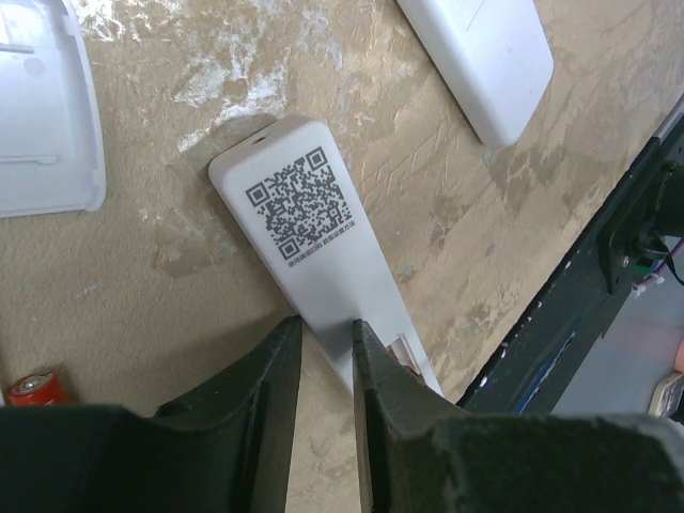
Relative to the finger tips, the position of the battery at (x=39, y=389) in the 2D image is lower.
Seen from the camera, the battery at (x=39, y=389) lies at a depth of 10 cm.
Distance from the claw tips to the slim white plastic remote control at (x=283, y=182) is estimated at 6 cm.
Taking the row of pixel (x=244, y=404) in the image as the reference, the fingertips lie above it.
